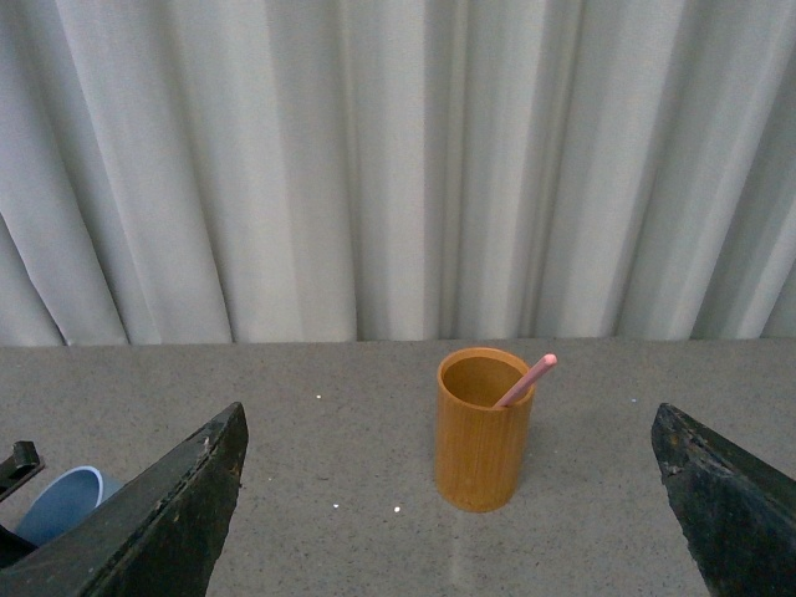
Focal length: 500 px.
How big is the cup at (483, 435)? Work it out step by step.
Physical span ≈ 14.7 cm
Edge pixels: (481, 512), (487, 349)
Span in the image = √((487 − 481)² + (512 − 349)²) = 163 px
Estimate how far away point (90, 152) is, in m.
0.558
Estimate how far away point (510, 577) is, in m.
0.398
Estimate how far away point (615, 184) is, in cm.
58.3
